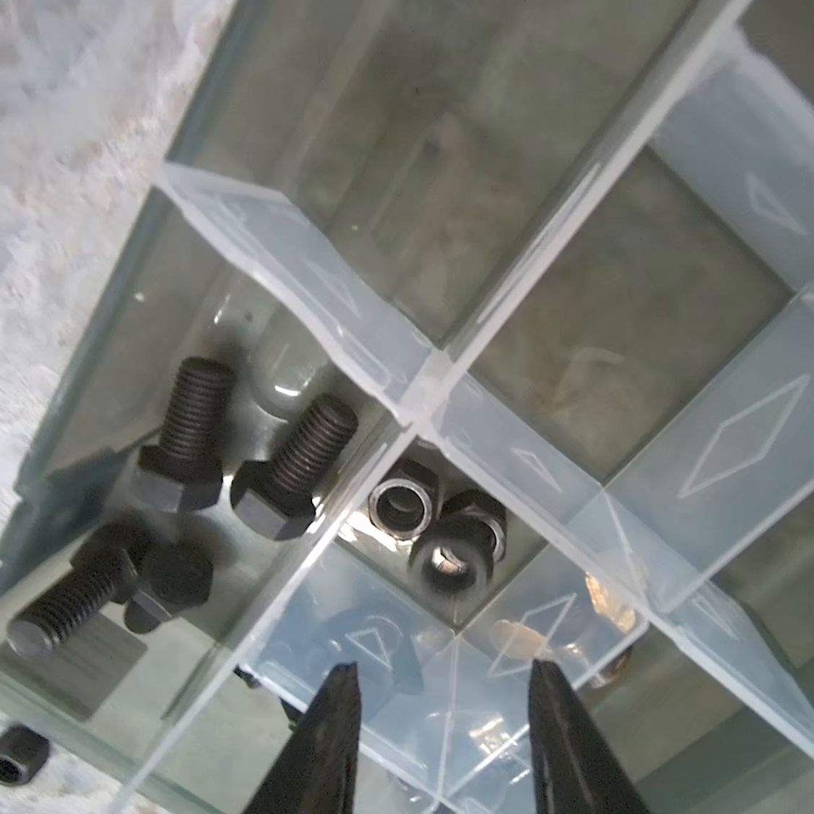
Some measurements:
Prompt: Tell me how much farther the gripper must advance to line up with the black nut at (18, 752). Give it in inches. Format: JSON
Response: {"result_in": 3}

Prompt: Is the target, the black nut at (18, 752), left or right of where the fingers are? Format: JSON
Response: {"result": "left"}

